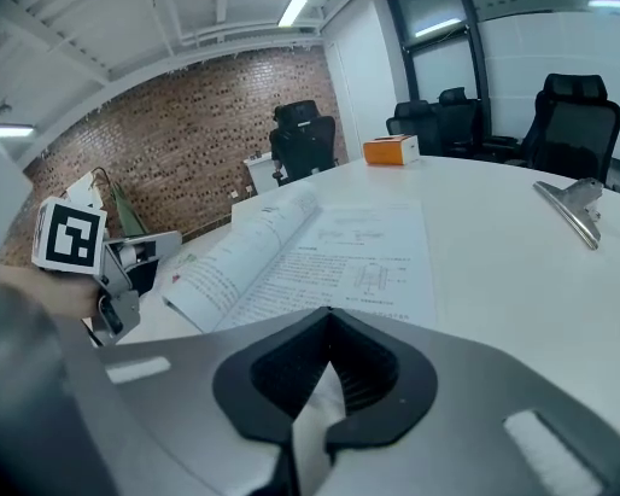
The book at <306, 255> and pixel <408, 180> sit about 276mm from each other.
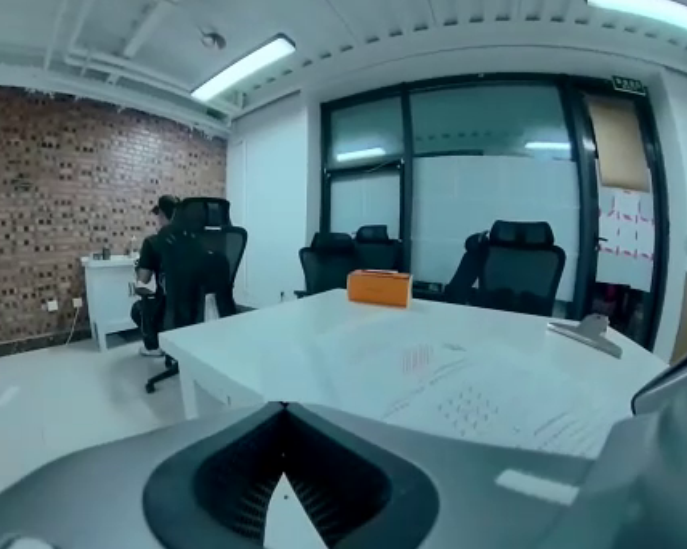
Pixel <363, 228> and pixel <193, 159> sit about 2231mm from each other.
